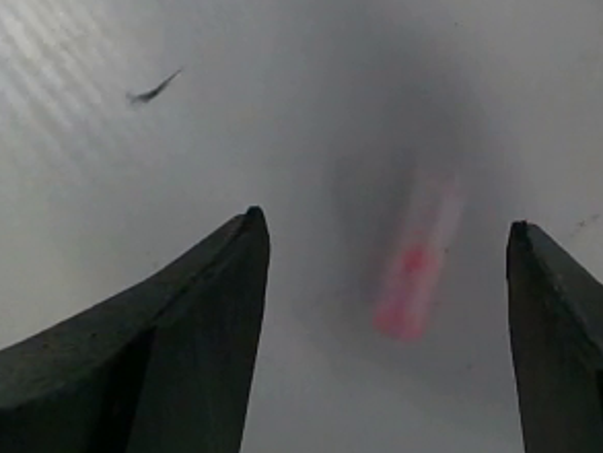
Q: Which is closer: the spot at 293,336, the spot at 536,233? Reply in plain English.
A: The spot at 536,233.
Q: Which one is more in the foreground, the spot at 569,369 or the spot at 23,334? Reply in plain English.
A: Closer: the spot at 569,369
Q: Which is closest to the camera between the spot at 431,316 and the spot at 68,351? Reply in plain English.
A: Going with the spot at 68,351.
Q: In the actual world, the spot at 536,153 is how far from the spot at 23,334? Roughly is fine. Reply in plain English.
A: Roughly 13 centimetres.
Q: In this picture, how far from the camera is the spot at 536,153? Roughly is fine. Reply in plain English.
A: Roughly 19 centimetres from the viewpoint.
